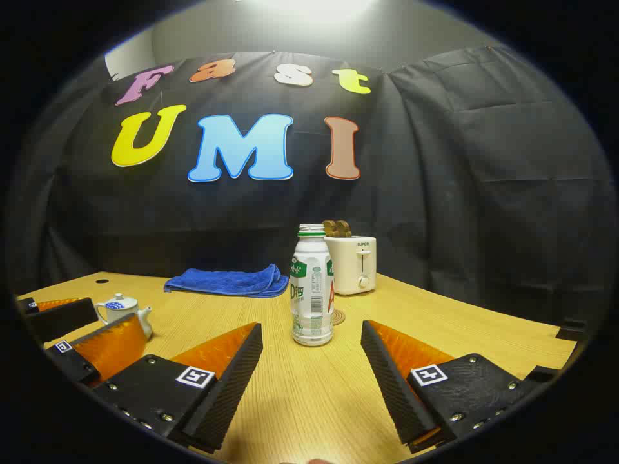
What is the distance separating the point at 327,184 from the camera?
70.9 centimetres

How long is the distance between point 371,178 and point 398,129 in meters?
0.314

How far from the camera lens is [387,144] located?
0.781m

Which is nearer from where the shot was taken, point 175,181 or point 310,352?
point 310,352

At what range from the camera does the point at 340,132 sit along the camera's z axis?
73.3 centimetres

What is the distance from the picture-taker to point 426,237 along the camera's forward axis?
2.187 ft

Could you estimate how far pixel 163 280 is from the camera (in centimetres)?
53.7

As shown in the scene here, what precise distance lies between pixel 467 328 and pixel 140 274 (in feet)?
3.075

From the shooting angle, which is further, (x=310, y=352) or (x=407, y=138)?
(x=407, y=138)

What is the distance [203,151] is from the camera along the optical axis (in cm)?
57.2

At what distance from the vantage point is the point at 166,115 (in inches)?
20.70

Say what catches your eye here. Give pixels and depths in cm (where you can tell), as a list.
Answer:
- toaster (353, 263): 47.0 cm
- water bottle (311, 290)
- blue towel (229, 281): 50.2 cm
- coaster (338, 317): 35.4 cm
- bench (309, 399)

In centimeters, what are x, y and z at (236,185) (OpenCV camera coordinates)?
(-23.1, -16.9, 60.8)

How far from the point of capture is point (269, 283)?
50.5 centimetres

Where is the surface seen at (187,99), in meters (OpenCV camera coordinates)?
(-0.496, -0.621, 0.556)

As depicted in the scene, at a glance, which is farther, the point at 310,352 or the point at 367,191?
the point at 367,191

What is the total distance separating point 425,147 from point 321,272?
30.34 inches

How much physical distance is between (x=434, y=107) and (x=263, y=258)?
1018 mm
